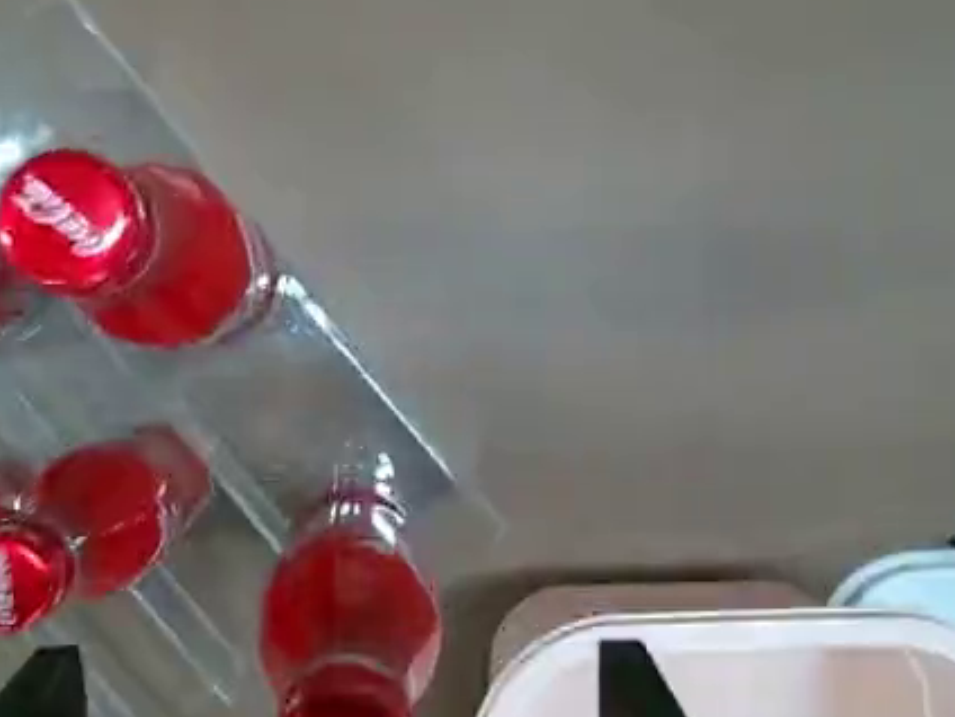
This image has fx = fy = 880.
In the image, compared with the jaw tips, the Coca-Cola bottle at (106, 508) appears higher.
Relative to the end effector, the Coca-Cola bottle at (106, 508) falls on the left.
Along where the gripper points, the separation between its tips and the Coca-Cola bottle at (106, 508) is 127 millimetres.
